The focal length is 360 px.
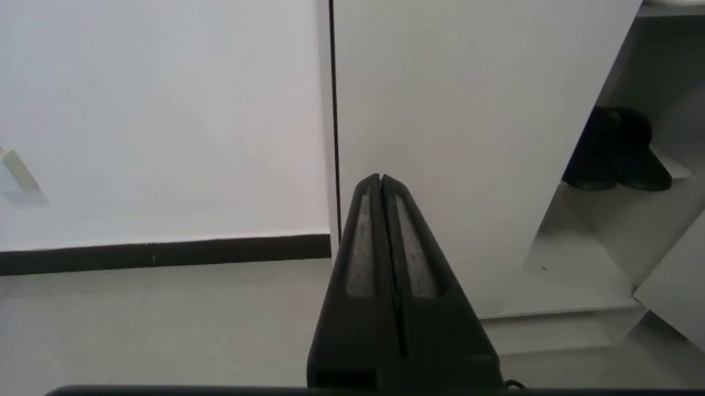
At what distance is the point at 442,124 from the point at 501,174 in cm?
9.2

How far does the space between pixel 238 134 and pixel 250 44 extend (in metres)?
0.146

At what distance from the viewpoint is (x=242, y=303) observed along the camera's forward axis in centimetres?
68.8

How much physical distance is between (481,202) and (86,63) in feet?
1.829

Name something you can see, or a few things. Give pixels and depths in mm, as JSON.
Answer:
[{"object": "floor", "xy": [165, 319], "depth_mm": 666}]

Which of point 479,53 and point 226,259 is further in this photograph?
point 226,259

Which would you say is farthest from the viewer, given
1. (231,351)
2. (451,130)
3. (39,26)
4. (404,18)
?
(231,351)

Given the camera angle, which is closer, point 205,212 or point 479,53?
point 479,53

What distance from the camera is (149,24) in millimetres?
473

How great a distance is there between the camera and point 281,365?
608 mm

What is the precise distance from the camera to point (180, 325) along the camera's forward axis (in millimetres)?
658

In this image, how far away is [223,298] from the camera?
695 mm

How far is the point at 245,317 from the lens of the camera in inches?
26.34

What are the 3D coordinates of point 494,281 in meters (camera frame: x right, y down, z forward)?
(0.186, 0.102, 0.467)

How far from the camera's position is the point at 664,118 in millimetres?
487

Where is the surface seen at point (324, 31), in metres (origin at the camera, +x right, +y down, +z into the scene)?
(-0.019, -0.119, 0.247)

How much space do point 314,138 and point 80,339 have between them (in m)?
0.557

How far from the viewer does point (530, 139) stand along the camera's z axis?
0.331 metres
